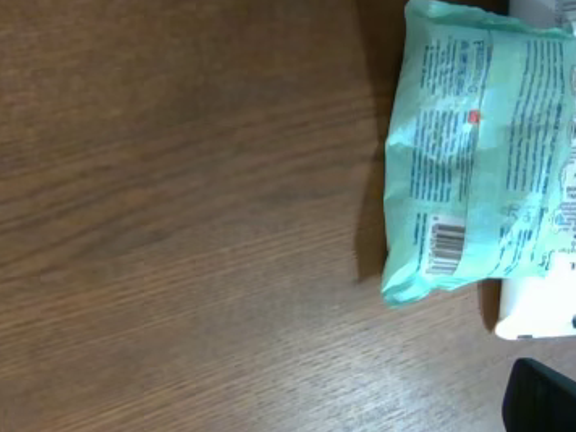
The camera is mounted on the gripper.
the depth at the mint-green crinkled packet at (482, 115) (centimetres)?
Looking through the camera, the mint-green crinkled packet at (482, 115) is about 21.1cm away.
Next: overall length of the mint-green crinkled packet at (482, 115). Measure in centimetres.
The true length of the mint-green crinkled packet at (482, 115), not its pixel size, is 10.8cm.
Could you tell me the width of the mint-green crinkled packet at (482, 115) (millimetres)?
The mint-green crinkled packet at (482, 115) has a width of 71mm.
